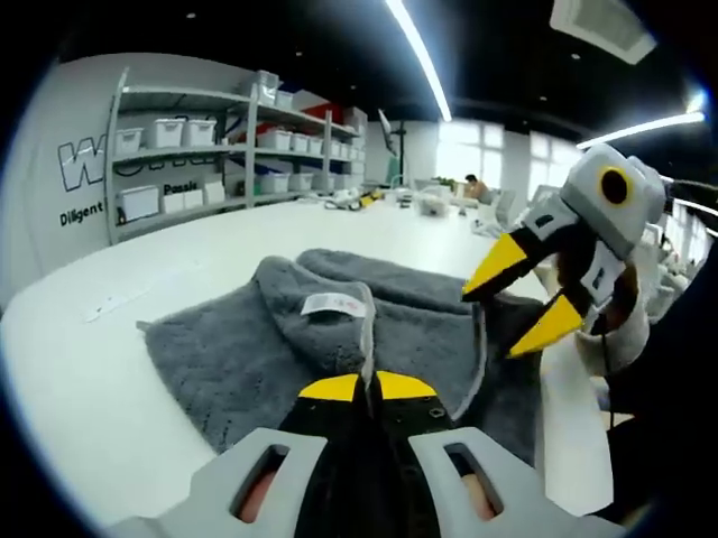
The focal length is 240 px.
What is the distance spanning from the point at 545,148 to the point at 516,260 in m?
6.61

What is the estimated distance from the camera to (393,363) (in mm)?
179

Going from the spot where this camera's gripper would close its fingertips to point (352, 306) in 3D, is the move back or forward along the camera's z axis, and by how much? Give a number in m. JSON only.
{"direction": "forward", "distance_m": 0.065}

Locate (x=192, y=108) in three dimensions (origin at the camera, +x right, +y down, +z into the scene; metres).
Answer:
(-1.761, -1.658, 1.546)

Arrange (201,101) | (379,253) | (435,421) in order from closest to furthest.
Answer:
1. (435,421)
2. (379,253)
3. (201,101)

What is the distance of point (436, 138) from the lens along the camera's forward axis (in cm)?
515.6

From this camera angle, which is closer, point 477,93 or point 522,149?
point 477,93

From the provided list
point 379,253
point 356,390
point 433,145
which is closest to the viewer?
point 356,390

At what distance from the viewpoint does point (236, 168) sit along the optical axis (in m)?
2.56

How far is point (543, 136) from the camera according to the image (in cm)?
394.3

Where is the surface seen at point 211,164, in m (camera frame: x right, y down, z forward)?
(-1.790, -1.237, 2.200)

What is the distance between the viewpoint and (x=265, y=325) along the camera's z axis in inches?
8.41

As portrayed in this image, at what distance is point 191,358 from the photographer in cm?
15.3

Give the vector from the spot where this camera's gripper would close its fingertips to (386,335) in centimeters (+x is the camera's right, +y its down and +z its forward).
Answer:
(2.3, 1.0, 8.8)

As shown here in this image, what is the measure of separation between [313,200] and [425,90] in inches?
163.84

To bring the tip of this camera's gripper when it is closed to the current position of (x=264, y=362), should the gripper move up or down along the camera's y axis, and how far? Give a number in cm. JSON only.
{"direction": "down", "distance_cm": 2.4}

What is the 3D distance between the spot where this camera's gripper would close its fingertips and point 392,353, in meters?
0.07

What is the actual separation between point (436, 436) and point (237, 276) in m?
0.35

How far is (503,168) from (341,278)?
6130 millimetres

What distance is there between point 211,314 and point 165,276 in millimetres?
200

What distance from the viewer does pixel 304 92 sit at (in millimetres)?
3291

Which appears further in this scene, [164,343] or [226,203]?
[226,203]

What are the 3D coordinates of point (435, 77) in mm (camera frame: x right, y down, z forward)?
(1072, -2837, 2576)

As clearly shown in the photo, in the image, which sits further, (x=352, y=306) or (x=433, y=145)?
(x=433, y=145)

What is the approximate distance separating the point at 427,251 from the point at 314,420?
463 millimetres

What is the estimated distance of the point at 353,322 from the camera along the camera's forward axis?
169mm

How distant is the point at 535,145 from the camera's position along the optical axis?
13.587ft
